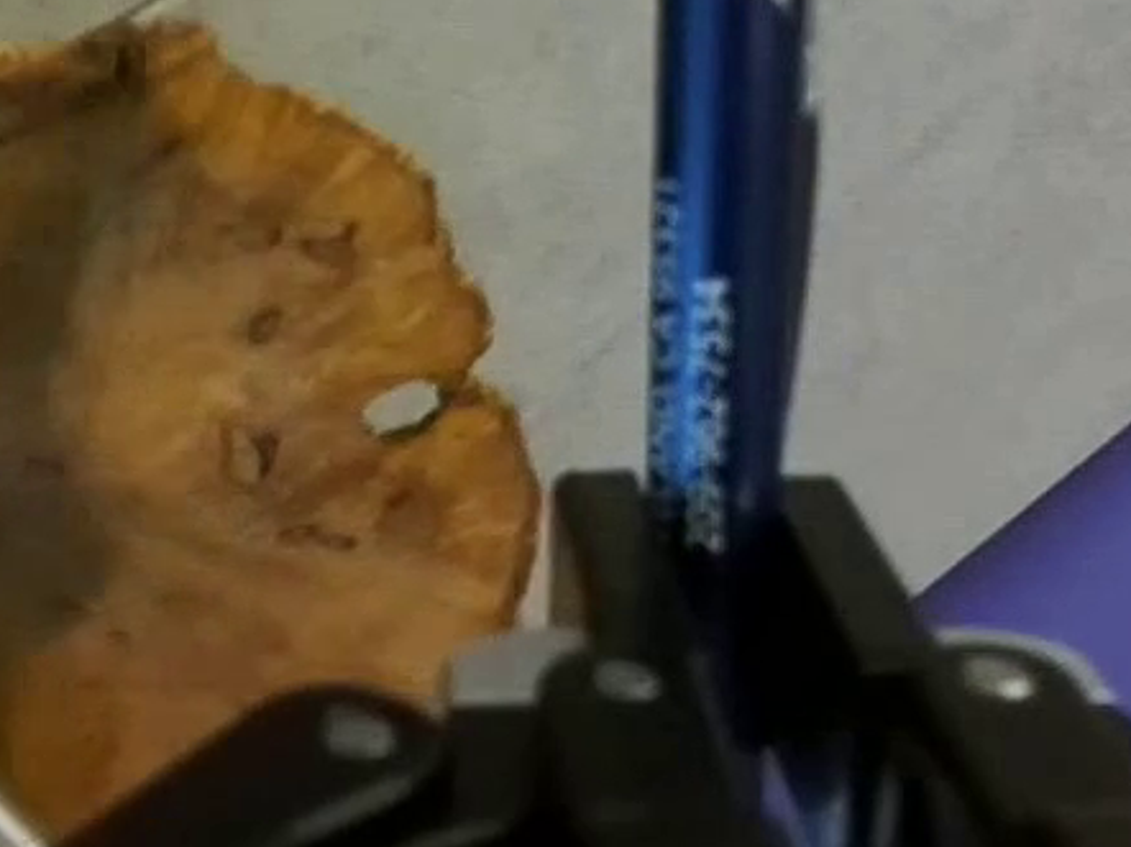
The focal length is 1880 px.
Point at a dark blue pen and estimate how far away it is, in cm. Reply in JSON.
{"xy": [730, 213], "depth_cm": 14.6}
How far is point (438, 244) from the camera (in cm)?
29.2
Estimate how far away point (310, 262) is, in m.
0.266
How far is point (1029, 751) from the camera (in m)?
0.118
